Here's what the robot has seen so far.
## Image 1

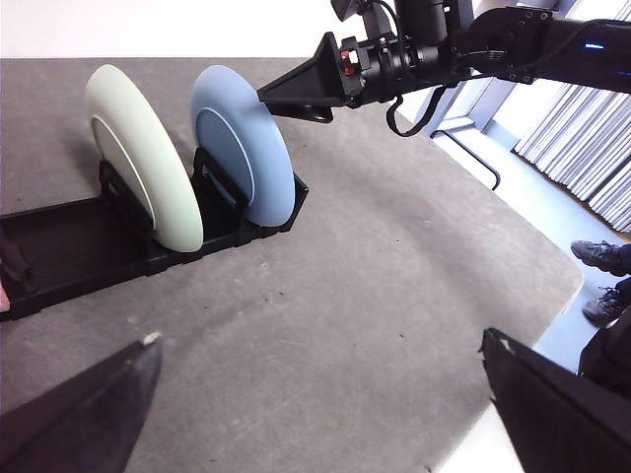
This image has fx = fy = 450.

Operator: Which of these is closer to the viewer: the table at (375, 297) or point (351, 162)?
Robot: the table at (375, 297)
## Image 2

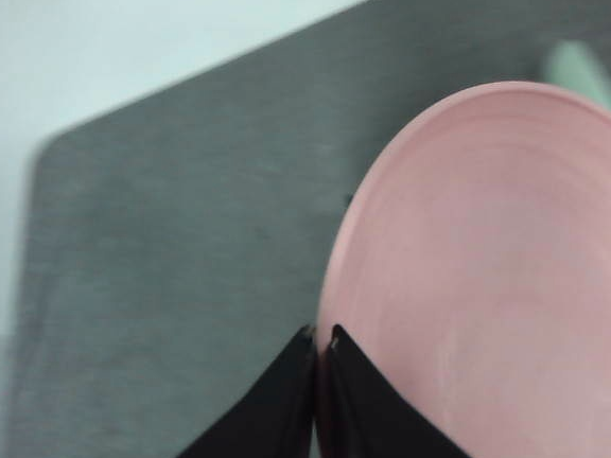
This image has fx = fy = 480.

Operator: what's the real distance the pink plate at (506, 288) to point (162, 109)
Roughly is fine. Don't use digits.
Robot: sixty-four centimetres
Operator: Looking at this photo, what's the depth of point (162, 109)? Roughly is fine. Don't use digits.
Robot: seventy centimetres
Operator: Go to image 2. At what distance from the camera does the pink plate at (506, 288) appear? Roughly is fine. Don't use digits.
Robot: sixteen centimetres
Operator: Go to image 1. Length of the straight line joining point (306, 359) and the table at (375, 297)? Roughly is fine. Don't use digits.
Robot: sixteen centimetres
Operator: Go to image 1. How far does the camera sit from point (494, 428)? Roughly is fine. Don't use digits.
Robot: fifty-four centimetres
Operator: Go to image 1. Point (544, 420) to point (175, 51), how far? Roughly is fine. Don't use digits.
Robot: ninety-two centimetres
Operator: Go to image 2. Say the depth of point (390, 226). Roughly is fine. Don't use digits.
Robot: fifteen centimetres
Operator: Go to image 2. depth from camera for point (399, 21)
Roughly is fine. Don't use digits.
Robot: sixty-one centimetres
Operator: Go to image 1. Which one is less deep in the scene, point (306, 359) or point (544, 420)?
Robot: point (544, 420)
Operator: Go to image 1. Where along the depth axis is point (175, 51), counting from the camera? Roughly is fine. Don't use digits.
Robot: eighty-five centimetres
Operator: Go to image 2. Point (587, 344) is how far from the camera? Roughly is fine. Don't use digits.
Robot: seventeen centimetres
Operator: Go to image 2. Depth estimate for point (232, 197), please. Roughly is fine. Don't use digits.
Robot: sixty centimetres
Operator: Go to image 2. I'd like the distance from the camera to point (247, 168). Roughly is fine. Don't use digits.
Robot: sixty centimetres
